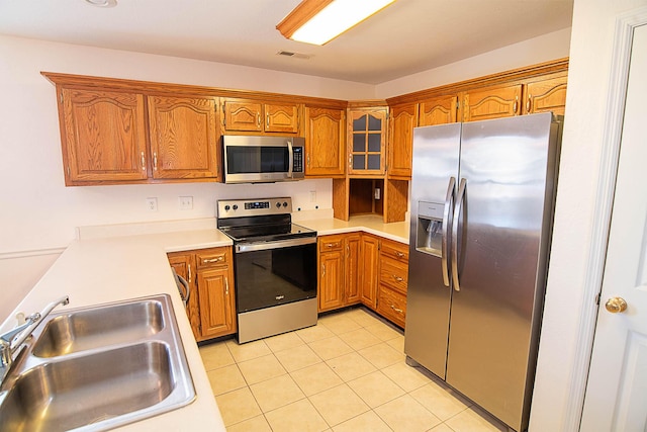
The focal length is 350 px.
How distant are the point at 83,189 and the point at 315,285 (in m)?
2.07

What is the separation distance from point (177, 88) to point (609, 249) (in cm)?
288

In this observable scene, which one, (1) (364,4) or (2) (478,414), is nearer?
(1) (364,4)

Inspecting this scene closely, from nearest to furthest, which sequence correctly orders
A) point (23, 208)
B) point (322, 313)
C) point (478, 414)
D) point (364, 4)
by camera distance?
point (364, 4)
point (478, 414)
point (23, 208)
point (322, 313)

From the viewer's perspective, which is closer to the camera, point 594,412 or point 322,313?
point 594,412

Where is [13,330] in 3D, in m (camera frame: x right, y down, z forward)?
(-0.91, 0.33, 1.02)

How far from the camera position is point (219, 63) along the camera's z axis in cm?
311

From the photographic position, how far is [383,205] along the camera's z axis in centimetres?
361

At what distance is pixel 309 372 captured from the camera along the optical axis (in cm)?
253

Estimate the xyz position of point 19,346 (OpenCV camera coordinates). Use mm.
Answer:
(-935, 401, 1069)

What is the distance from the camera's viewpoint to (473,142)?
1.97m

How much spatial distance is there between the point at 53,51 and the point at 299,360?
9.64 feet

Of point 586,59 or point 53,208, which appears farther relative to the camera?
point 53,208

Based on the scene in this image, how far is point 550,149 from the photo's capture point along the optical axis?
5.45 feet

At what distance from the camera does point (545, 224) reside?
1715mm

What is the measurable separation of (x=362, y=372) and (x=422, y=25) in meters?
2.42

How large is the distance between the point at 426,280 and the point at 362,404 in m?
0.89

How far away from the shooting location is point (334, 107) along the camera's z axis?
3.38m

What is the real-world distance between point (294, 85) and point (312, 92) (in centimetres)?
22

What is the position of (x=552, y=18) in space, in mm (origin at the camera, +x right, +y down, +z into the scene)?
(1439, -1239, 2184)

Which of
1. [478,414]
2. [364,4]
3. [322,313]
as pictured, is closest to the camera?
[364,4]

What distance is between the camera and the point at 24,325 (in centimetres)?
106

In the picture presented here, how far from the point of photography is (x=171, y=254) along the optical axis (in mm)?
2568
